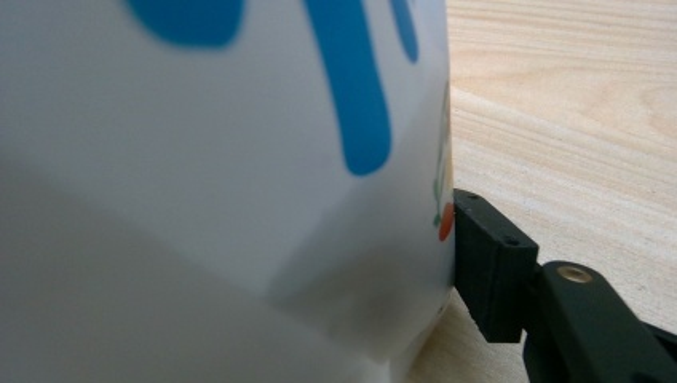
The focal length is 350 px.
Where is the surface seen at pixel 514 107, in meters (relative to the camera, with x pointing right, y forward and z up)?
(0.077, 0.149, 0.037)

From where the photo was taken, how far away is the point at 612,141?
129 millimetres

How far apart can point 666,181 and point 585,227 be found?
32 mm

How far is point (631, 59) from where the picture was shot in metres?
0.147

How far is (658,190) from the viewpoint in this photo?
115mm

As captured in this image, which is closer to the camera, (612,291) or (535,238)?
(612,291)

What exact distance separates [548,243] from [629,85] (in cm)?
8.2

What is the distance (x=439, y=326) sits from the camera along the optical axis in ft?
0.357

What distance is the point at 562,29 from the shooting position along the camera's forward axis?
6.61 inches

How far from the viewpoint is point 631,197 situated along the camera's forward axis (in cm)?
11.6

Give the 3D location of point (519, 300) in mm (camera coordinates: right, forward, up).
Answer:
(41, 77, -24)

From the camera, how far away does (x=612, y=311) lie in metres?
0.061

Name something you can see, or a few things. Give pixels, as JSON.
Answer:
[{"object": "pouch", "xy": [224, 160]}]

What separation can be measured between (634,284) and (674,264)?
13 mm

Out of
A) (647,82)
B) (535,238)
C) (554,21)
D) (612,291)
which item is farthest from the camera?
(554,21)

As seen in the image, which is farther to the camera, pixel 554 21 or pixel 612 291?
pixel 554 21

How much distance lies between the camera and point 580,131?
13.5cm
